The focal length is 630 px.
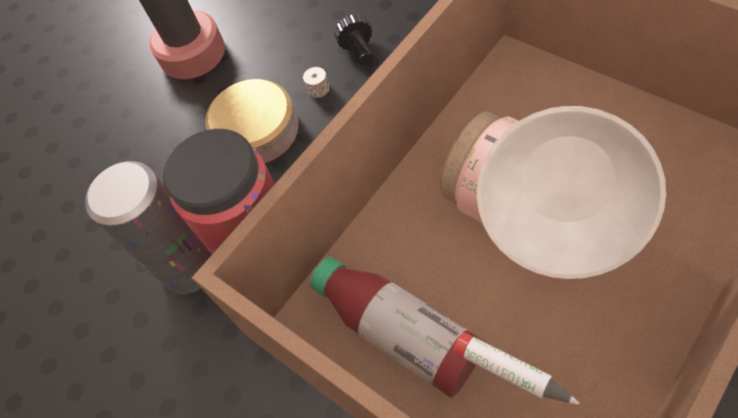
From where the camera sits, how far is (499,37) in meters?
0.634

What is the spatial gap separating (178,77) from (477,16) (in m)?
0.320

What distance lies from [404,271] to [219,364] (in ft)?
0.554

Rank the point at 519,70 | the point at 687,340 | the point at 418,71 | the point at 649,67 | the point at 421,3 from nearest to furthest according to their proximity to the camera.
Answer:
the point at 687,340 → the point at 418,71 → the point at 649,67 → the point at 519,70 → the point at 421,3

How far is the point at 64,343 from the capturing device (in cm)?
53.8

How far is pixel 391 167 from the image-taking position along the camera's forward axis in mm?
568

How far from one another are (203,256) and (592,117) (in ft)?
1.056

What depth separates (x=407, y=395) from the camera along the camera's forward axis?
1.551ft

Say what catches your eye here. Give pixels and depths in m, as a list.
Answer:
- can [257,116]: 0.589 m
- bolt [355,37]: 0.635 m
- gear [316,82]: 0.620 m
- marker [511,368]: 0.407 m

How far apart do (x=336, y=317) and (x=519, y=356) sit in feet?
0.486

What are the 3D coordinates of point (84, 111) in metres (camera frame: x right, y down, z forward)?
(-0.305, -0.105, 0.672)

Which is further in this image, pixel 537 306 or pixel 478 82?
pixel 478 82

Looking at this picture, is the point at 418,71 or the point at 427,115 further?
the point at 427,115

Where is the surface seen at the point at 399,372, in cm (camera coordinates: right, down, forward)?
(2.4, 12.6, 48.2)

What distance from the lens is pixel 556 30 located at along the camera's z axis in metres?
0.590

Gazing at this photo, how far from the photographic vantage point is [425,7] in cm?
67.9

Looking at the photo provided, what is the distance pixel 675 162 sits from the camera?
53.9 cm

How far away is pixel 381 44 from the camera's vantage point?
0.660m
